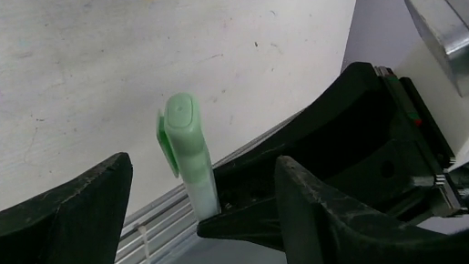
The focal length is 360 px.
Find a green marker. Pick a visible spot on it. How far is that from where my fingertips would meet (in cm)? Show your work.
Where the fingertips would meet: pixel (201, 163), depth ≈ 14.9 cm
Green marker: pixel (179, 135), depth ≈ 14.1 cm
Forward = object depth − fingertip depth = 14.1 − 14.9 = -0.8 cm
Right of the fingertips ≈ -0.8 cm
Down from the fingertips ≈ -1.2 cm
Distance = √(forward² + right² + down²) = √((-0.8)² + (-0.8)² + (-1.2)²) = 1.6 cm
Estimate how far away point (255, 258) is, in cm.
75.3
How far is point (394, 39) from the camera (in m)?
0.63
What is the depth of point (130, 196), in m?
0.39
